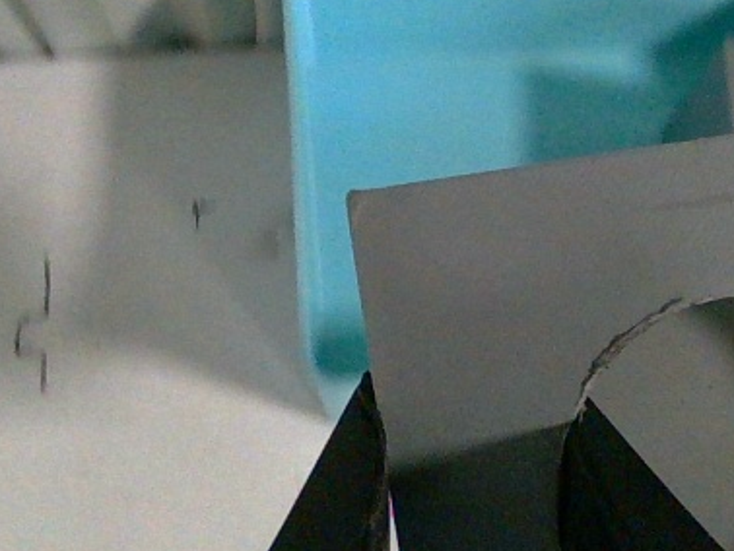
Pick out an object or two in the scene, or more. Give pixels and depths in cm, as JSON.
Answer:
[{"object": "round-recess cube", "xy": [540, 319], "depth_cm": 9.0}]

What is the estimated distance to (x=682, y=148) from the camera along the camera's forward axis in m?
0.091

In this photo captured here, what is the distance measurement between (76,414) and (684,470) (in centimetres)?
32.0

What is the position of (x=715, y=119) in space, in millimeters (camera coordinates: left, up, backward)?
(-170, 76, -369)

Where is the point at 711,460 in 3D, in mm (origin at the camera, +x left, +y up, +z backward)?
(-47, -25, -106)

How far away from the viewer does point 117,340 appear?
1.258ft

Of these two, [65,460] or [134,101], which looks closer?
[65,460]

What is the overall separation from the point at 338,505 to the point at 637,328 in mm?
40

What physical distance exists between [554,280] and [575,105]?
0.391 metres

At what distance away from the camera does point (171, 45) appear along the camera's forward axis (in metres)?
0.453

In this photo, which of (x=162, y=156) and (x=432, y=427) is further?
(x=162, y=156)

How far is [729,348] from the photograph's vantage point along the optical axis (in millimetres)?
107

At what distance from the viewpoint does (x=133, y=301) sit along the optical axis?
392 mm

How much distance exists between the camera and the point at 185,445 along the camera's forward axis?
0.365 m

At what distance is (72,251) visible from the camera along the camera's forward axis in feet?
1.317

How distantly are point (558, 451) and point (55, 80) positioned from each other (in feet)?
1.402

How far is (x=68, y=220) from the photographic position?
1.340ft

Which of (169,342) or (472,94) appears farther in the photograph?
(472,94)
